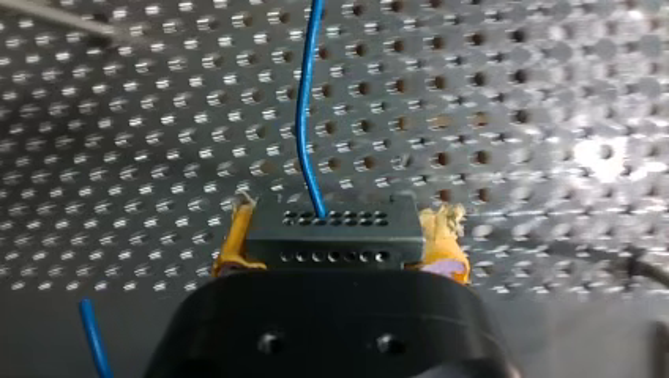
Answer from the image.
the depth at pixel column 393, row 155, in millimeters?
255 mm
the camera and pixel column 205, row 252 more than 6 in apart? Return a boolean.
true
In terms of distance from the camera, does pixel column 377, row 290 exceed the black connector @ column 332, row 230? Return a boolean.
false
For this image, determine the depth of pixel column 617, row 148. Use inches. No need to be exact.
9 in
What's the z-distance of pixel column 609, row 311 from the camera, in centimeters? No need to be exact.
25 cm
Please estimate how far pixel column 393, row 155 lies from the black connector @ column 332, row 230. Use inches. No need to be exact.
6 in
